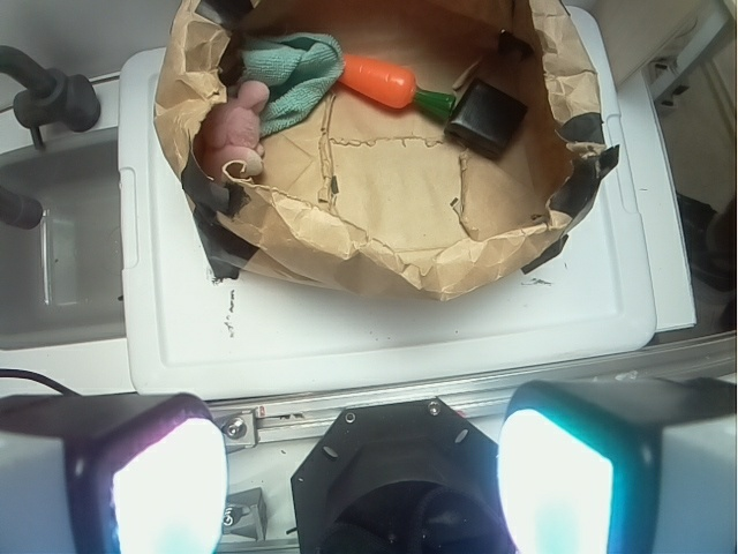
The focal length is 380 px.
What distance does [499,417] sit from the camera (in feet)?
0.943

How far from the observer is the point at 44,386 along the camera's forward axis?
0.979 ft

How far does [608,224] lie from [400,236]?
0.561ft

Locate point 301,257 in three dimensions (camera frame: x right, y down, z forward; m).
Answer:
(-0.025, -0.012, 0.192)

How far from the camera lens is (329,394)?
29.2 cm

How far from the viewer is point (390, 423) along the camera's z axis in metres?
0.276

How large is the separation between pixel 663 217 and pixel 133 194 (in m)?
0.442

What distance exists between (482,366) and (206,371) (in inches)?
8.42

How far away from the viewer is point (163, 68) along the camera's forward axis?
0.207 meters

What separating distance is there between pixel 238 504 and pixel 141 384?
120 millimetres

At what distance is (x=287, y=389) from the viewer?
292 millimetres

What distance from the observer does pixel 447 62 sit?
304 mm

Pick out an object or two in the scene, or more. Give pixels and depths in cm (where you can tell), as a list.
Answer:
- bag (379,248): 17.7 cm
- black box (488,119): 27.6 cm
- black octagonal plate (397,456)
- carrot (379,80): 28.4 cm
- white tray (379,336): 29.4 cm
- sink (58,254): 30.9 cm

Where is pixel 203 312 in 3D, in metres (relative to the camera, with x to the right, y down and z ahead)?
(-0.116, 0.023, 0.299)

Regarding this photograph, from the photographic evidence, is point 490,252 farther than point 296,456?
No

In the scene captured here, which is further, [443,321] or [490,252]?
[443,321]

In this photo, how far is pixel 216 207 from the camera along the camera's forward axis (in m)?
0.184
